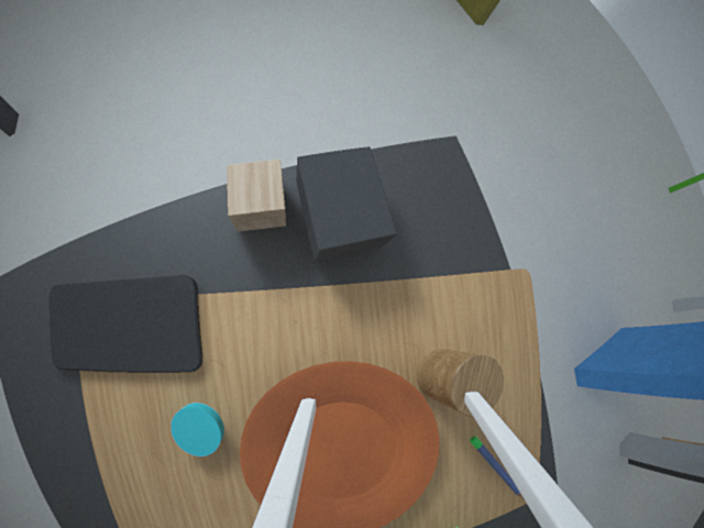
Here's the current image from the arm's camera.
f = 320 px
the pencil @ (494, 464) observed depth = 24 centimeters
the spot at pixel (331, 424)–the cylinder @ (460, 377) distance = 11 centimeters
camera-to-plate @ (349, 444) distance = 23 centimeters
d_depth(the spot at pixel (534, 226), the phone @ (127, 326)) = 110 centimeters
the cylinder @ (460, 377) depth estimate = 19 centimeters
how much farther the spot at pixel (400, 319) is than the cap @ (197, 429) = 6 centimeters
